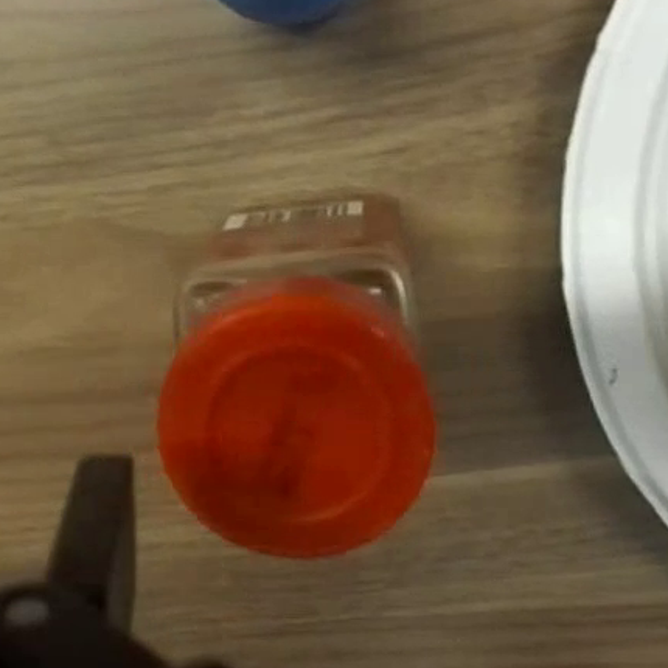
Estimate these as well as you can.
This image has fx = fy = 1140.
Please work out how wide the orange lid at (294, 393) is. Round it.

Just about 4 centimeters.

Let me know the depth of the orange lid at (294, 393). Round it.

Its depth is about 17 centimeters.

